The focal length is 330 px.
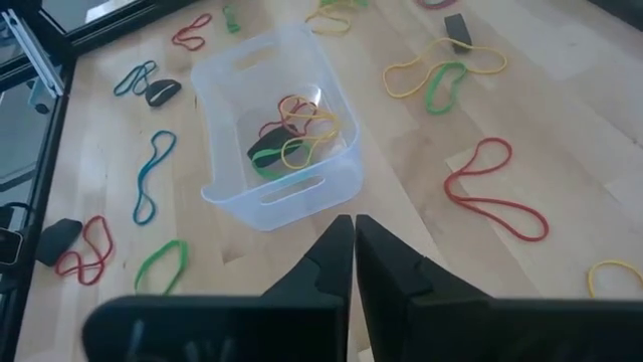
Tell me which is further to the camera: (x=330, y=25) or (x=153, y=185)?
(x=330, y=25)

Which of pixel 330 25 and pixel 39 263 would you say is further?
pixel 330 25

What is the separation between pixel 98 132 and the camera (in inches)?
19.00

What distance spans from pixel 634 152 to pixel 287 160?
310 millimetres

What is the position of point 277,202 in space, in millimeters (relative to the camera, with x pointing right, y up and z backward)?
(-36, -19, -282)

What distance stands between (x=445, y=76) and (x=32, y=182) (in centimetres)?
55.9

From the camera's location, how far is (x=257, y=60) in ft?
1.254

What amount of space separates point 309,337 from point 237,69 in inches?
15.27

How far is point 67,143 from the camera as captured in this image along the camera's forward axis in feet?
1.604

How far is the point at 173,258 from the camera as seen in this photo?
332mm

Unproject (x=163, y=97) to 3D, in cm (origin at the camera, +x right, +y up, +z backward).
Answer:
(-22.9, 12.3, -47.5)

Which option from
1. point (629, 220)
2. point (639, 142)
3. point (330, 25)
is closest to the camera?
point (629, 220)

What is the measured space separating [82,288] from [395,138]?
1.198 ft

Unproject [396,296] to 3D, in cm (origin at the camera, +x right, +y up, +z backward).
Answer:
(1.6, -2.3, -6.6)

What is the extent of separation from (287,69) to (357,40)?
11.5 centimetres

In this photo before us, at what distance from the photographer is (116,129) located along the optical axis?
0.474 m

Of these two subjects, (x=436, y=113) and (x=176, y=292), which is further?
(x=436, y=113)

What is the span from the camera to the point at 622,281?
0.744 ft

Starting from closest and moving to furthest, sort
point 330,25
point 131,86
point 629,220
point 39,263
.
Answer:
point 629,220, point 39,263, point 330,25, point 131,86

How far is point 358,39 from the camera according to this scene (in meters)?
0.439

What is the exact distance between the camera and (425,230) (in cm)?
28.1

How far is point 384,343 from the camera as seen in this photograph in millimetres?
77

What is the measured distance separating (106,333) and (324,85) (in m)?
0.393
